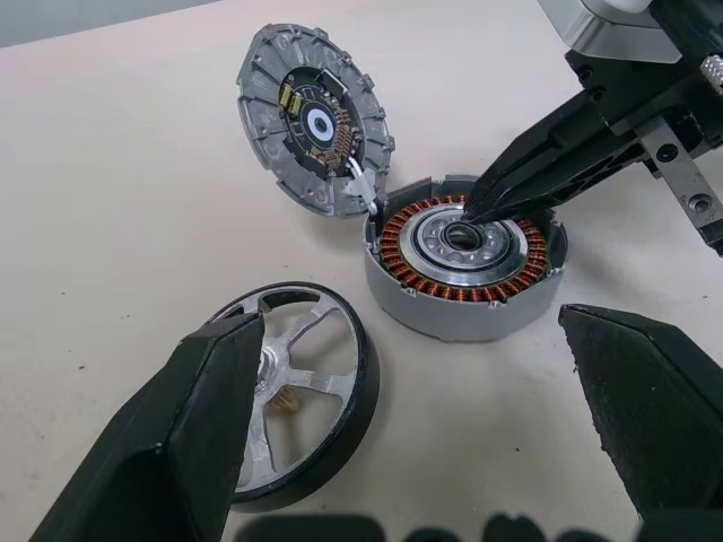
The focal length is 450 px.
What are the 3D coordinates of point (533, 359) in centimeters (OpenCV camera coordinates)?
(7.1, 3.5, 18.5)

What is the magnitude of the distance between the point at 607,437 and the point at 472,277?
0.348 feet

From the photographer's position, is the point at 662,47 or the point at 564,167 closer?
the point at 662,47

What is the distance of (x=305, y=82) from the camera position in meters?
0.20

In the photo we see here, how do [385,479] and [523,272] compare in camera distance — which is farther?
[523,272]

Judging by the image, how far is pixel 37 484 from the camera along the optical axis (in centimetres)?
15.3

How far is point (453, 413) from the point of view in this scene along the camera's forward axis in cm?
16.9

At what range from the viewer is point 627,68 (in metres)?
0.14

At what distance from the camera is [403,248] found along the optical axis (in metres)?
0.20

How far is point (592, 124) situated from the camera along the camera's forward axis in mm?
159

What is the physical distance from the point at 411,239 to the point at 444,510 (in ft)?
0.37

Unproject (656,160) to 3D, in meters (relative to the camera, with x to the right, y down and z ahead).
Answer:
(0.094, -0.036, 0.141)

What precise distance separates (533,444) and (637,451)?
0.09 m

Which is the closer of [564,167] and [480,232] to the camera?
[564,167]

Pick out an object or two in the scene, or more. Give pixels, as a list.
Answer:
- spoked rotor (298, 391)

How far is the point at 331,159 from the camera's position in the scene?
0.21 meters

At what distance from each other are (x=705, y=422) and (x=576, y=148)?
12.5 centimetres

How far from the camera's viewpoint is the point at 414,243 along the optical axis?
8.06 inches
